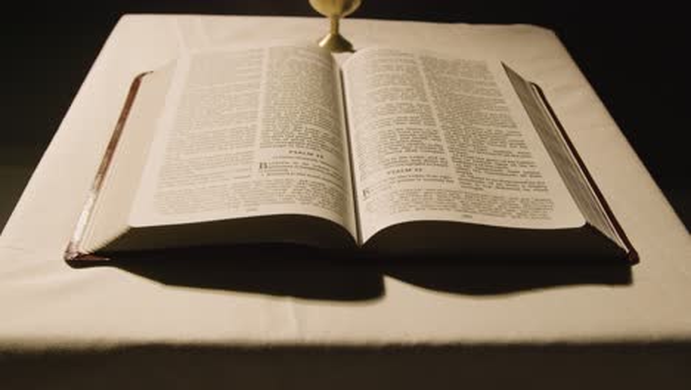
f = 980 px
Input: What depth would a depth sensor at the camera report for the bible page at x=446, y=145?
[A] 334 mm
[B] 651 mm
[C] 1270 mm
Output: B
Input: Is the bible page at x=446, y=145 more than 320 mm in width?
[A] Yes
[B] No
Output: B
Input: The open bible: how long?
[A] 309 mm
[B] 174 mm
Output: A
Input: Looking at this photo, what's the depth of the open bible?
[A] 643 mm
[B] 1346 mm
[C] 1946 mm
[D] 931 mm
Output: A
